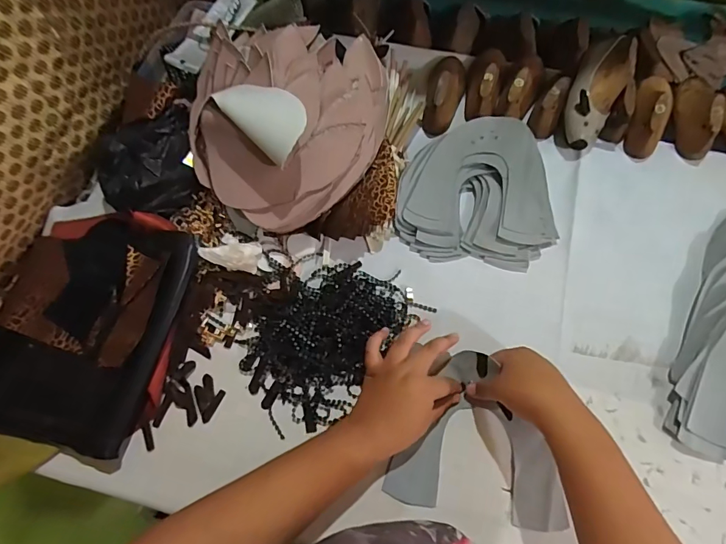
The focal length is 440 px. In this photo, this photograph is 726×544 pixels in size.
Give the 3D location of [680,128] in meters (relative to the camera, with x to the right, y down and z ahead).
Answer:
(0.424, -0.191, 0.585)

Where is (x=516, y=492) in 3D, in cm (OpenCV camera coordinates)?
(14.9, 21.4, 42.2)

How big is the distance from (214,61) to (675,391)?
61.6 cm

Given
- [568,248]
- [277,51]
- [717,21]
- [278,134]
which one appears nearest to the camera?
[278,134]

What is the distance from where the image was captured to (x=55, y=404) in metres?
0.439

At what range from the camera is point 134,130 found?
1.706 feet

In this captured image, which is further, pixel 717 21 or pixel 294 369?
pixel 717 21

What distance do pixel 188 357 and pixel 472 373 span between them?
31.0cm

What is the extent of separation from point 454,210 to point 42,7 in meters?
0.492

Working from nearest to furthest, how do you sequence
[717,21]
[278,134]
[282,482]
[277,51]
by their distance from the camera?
[282,482] < [278,134] < [277,51] < [717,21]

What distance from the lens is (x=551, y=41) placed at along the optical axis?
2.359 ft

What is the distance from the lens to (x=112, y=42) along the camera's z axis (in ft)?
1.814

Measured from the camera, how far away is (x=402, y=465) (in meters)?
0.434

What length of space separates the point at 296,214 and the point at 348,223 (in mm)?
60

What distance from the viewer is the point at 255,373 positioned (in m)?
0.473

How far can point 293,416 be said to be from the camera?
45.4 cm

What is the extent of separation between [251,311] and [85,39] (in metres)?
0.373

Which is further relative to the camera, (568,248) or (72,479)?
(568,248)

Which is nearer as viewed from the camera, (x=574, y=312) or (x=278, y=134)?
(x=278, y=134)

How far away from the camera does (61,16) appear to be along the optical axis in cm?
46.8

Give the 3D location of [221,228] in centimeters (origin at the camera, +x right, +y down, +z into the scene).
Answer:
(-17.5, -5.4, 53.7)

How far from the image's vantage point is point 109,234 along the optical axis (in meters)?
0.534
